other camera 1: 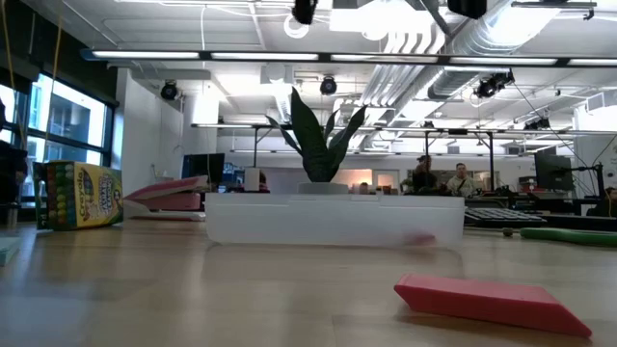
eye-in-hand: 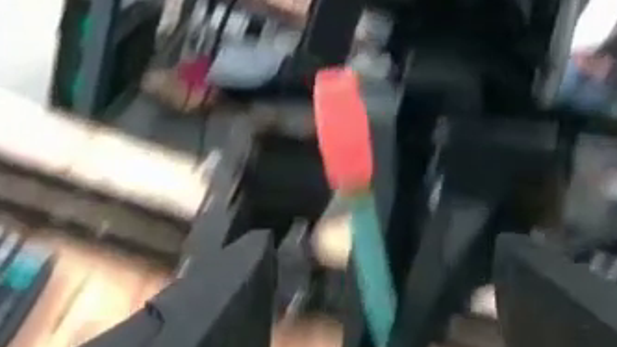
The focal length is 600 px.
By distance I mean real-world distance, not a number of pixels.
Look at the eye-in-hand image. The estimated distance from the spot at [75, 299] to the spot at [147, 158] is 22.0 cm.
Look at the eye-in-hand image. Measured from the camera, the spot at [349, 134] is 15.8 cm away.
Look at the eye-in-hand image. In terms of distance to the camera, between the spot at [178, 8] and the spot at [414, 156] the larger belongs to the spot at [178, 8].
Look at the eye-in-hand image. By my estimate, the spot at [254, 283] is 8.6 cm from the camera.
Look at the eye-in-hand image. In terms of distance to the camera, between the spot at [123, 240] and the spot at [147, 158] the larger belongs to the spot at [147, 158].
